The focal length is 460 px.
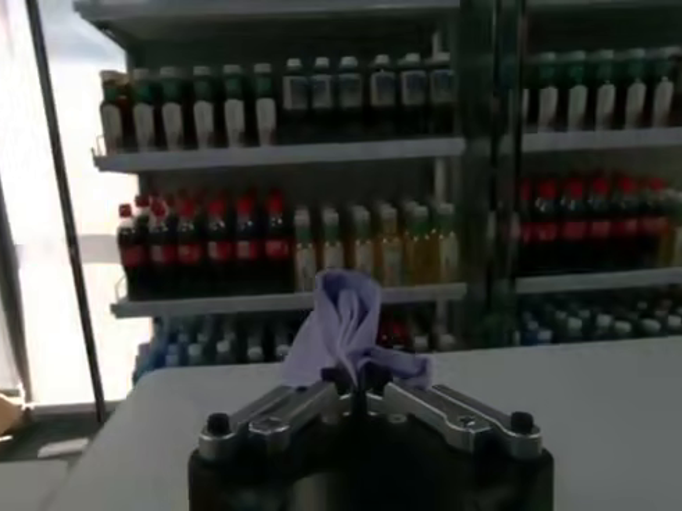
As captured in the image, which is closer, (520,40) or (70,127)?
(520,40)

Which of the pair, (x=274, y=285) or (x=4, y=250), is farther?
(x=4, y=250)

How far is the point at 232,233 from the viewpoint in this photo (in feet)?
3.658

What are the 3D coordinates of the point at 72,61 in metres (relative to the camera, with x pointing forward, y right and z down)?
(1.518, -0.907, -0.654)

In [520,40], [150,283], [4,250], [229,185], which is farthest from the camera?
[4,250]

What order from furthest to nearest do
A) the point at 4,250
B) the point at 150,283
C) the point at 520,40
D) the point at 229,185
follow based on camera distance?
the point at 4,250
the point at 229,185
the point at 150,283
the point at 520,40

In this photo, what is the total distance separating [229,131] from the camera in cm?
108.4

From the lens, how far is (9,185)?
1.633 m

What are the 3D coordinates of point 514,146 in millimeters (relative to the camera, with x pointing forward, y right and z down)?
(1018, 380, -238)

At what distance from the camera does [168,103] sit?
1058 millimetres

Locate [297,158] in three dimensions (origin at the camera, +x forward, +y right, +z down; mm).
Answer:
(1075, -102, -225)

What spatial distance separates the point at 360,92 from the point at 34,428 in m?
1.806

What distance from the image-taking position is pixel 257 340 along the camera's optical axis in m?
1.227

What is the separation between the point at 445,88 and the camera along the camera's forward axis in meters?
1.115

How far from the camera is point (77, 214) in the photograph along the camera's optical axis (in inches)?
64.21

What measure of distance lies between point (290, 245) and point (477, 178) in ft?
1.555

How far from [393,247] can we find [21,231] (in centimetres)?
143.2

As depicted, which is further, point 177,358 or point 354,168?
point 354,168

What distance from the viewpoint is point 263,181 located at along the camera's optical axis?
1.418 m

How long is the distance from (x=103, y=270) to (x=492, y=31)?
4.832ft

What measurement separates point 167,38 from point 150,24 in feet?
0.480

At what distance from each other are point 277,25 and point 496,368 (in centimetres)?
100.1

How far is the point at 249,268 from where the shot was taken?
1130mm
